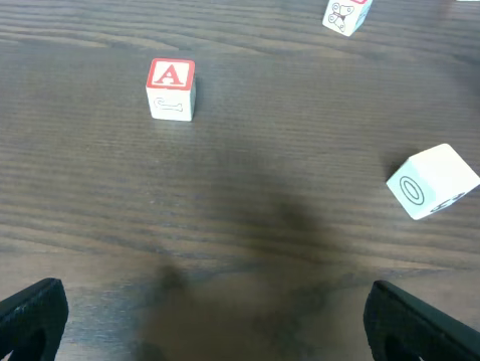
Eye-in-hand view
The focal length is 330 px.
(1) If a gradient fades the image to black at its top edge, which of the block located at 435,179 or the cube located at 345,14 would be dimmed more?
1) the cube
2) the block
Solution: 1
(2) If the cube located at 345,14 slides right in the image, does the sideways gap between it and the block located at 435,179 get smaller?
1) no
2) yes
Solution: 2
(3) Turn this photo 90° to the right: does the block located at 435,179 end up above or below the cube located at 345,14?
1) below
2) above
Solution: 1
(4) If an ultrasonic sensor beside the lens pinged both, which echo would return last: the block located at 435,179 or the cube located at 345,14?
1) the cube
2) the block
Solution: 1
